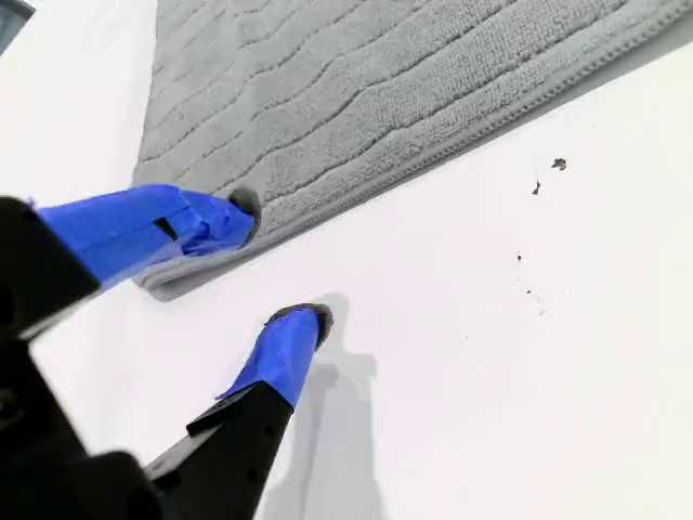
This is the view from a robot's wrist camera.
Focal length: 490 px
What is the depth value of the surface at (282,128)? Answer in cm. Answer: Seen from the camera, the surface at (282,128) lies at a depth of 20.3 centimetres.
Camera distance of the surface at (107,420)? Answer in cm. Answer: The camera sees the surface at (107,420) at a depth of 21.8 centimetres.
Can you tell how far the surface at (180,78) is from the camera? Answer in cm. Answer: The camera is separated from the surface at (180,78) by 27.8 centimetres.
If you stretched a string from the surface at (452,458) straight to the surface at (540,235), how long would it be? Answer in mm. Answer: Straight-line distance, the surface at (452,458) to the surface at (540,235): 60 millimetres.
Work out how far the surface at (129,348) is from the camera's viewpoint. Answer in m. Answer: From where the picture was taken, the surface at (129,348) is about 0.227 metres away.
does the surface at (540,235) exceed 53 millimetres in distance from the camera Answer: Yes
